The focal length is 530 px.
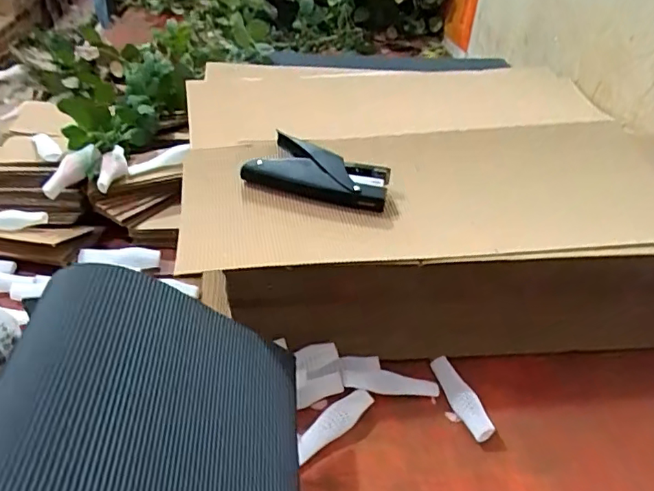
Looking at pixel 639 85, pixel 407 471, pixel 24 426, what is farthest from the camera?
pixel 639 85

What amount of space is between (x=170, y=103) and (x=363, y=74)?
1.081 feet

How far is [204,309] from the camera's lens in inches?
16.75

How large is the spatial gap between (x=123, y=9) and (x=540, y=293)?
5.444ft

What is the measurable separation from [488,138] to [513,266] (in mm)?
202

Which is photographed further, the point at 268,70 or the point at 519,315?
the point at 268,70

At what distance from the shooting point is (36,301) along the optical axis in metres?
0.407

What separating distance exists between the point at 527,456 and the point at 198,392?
1.036 feet

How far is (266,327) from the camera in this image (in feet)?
1.845

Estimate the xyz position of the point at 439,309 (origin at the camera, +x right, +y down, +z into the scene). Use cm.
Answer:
(11.8, 6.8, 55.4)

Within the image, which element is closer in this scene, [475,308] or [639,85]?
[475,308]

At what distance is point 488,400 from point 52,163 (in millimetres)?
654

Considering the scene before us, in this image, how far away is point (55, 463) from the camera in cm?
41.0

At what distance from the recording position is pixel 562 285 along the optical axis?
21.03 inches

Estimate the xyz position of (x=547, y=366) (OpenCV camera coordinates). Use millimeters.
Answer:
(248, 135, 590)

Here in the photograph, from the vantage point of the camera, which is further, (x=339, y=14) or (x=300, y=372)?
(x=339, y=14)

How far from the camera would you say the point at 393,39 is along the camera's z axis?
4.800 ft

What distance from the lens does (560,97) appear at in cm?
89.6

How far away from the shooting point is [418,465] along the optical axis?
1.595 ft

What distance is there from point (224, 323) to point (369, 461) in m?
0.192

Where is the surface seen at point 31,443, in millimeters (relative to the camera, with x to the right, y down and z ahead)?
(-230, 154, 408)

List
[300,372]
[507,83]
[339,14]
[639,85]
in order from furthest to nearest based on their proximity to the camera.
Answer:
[339,14]
[507,83]
[639,85]
[300,372]

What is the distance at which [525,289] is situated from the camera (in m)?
0.533
